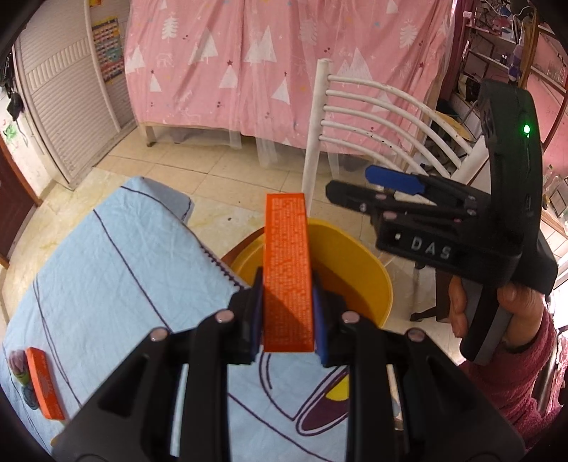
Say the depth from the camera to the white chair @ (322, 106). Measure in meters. 0.407 m
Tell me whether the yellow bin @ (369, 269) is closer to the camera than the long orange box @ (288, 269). no
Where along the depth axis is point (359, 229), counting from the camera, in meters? 1.135 m
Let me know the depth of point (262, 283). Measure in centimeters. 10.2 cm
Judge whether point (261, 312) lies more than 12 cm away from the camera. no
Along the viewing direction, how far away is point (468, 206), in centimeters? 11.2 cm
